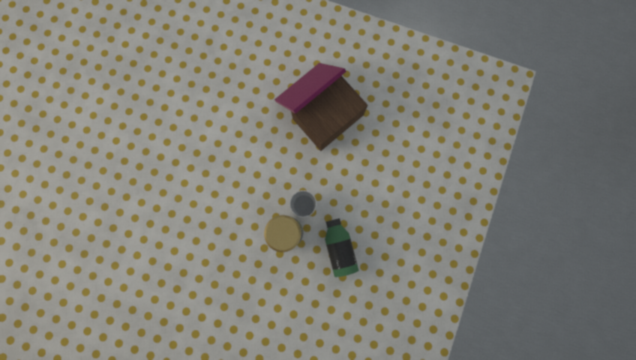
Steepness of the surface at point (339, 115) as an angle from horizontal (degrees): 0
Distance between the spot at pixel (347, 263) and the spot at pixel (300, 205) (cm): 15.5
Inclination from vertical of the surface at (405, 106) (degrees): 90
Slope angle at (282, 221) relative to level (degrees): 1
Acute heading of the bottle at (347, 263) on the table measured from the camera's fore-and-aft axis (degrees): 16
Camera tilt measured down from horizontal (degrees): 83
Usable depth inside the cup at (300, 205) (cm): 5.5
